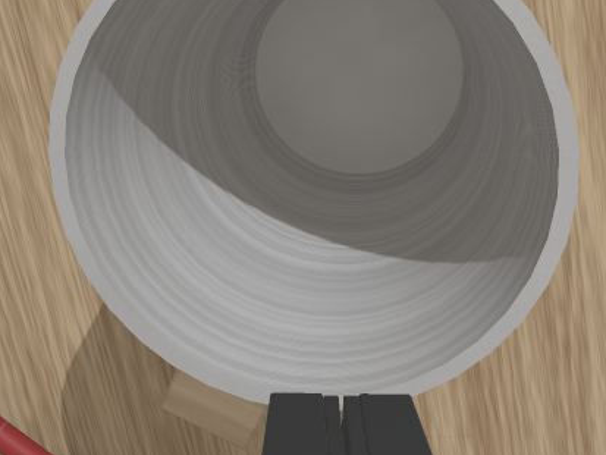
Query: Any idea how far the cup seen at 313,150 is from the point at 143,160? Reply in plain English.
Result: About 7.6 cm, straight-line.
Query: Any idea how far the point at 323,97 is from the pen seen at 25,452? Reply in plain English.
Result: About 15.7 cm, straight-line.
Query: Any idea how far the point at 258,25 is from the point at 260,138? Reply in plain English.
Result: About 3.0 cm, straight-line.
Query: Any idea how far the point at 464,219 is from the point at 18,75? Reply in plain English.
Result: About 14.4 cm, straight-line.
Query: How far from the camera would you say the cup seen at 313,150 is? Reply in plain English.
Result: Roughly 24.4 cm.
